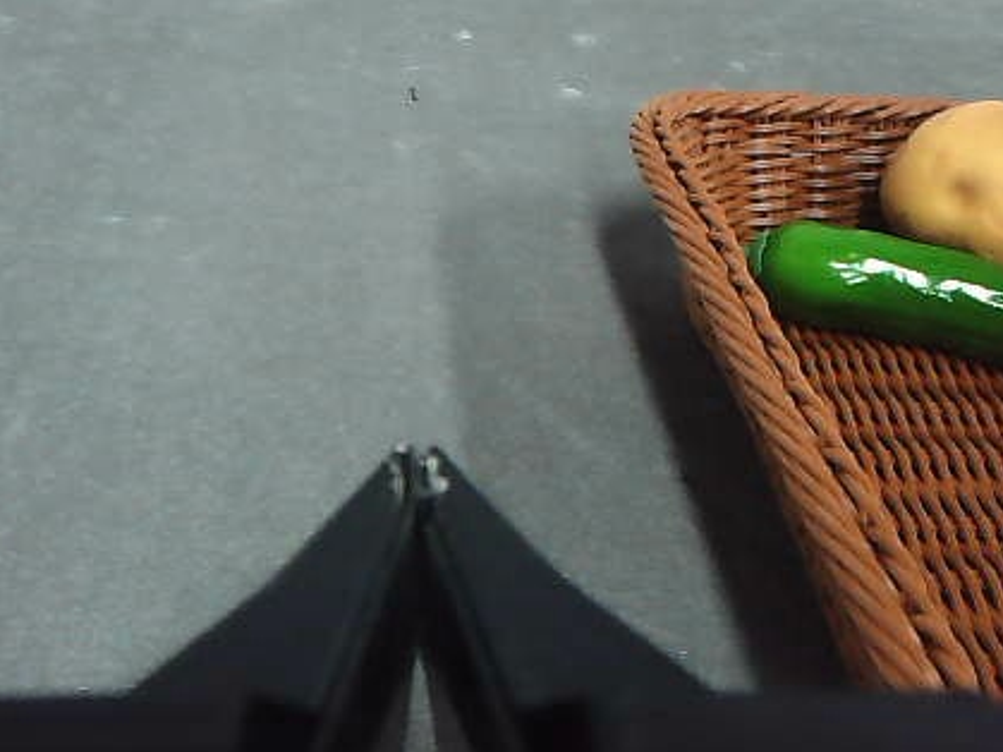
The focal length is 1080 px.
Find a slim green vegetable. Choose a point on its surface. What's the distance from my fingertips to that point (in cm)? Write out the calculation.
Where the fingertips would meet: pixel (426, 526), depth ~ 12.3 cm
Slim green vegetable: pixel (827, 276), depth ~ 33.4 cm
Forward = object depth - fingertip depth = 33.4 - 12.3 = 21.1 cm
Right of the fingertips ~ 12.4 cm
Down from the fingertips ~ -2.6 cm
Straight-line distance = sqrt(forward**2 + right**2 + down**2) = sqrt(21.1**2 + 12.4**2 + (-2.6)**2) = 24.6 cm
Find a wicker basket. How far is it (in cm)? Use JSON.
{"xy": [977, 513], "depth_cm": 28.2}
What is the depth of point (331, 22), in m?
0.576
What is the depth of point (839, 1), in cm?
65.6
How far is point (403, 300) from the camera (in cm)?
36.7
